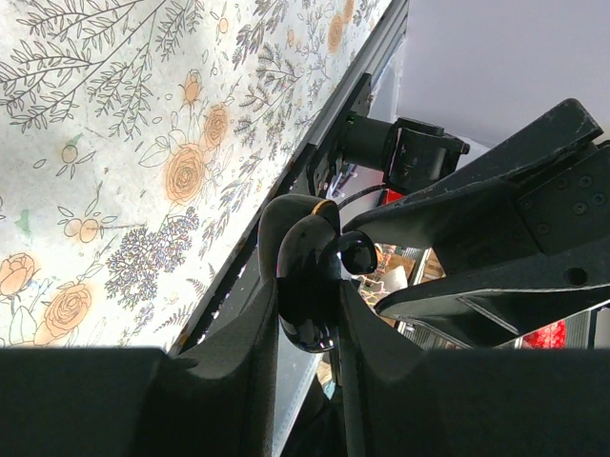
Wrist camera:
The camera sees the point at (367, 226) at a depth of 18 cm.
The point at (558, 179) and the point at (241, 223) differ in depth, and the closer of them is the point at (558, 179).
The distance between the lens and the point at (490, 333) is 20 cm.
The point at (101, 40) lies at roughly 19 cm from the camera.
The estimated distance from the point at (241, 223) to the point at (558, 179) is 25 cm.
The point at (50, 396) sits 3 cm from the camera.
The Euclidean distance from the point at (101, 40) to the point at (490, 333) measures 23 cm.
